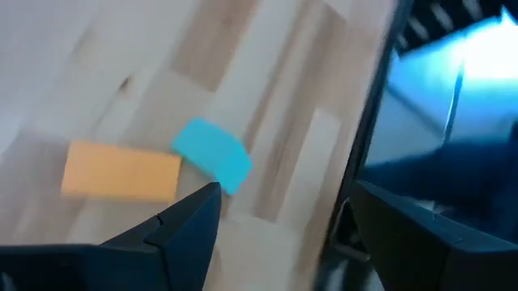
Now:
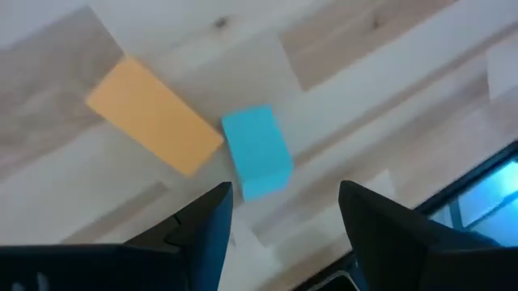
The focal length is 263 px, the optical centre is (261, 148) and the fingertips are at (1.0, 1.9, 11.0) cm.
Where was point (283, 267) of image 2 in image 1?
[300, 233]
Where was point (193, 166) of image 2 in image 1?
[170, 190]
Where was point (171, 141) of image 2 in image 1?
[144, 181]
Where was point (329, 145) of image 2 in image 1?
[262, 118]
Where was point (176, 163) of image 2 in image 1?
[155, 195]
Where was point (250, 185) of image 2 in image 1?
[221, 175]
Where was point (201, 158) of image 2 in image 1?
[174, 180]
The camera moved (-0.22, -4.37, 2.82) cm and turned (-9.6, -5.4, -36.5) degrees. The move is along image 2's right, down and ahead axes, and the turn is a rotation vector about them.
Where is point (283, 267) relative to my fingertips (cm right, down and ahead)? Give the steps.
Same point in image 1: (300, 233)
Lens distortion: small
With the camera's turn undone = (300, 233) rotated by (9.6, 5.4, 36.5) degrees = (278, 203)
Parallax in y = 203 − 267 = -64 px
Pixels from centre = 203 − 148 = 55 px
Depth = (focal length × move down − pixels from centre × move ahead) ÷ parallax = (263 × (-4.37) − 55 × 2.82) ÷ (-64) = (-1149.31 − 155.1) ÷ (-64) = -1304.41 ÷ (-64) = 20.4 cm
Right of the camera = (x − centre x) × depth ÷ focal length = (283 − 261) × 20.4 ÷ 263 = 1.7 cm
Down from the camera = (y − centre y) × depth ÷ focal length = (267 − 148) × 20.4 ÷ 263 = 9.2 cm
From the fingertips = (right, down, depth) − fingertips = (1.7, 9.2, 20.4) − (1.0, 1.9, 11.0) = (0.7, 7.3, 9.4) cm
If I closed now, would that point be between the fingertips? no
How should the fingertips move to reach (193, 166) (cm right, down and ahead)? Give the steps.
Same point in image 1: (170, 190)
Lens distortion: small
With the camera's turn undone = (170, 190) rotated by (9.6, 5.4, 36.5) degrees = (202, 95)
Parallax in y = 95 − 166 = -71 px
Pixels from centre = 95 − 148 = -53 px
Depth = (focal length × move down − pixels from centre × move ahead) ÷ parallax = (263 × (-4.37) − (-53) × 2.82) ÷ (-71) = (-1149.31 − (-149.46)) ÷ (-71) = -999.85 ÷ (-71) = 14.1 cm
Right of the camera = (x − centre x) × depth ÷ focal length = (193 − 261) × 14.1 ÷ 263 = -3.6 cm
Down from the camera = (y − centre y) × depth ÷ focal length = (166 − 148) × 14.1 ÷ 263 = 1.0 cm
From the fingertips = (right, down, depth) − fingertips = (-3.6, 1.0, 14.1) − (1.0, 1.9, 11.0) = (-4.6, -0.9, 3.1) cm
If I closed now, would that point be between the fingertips? no
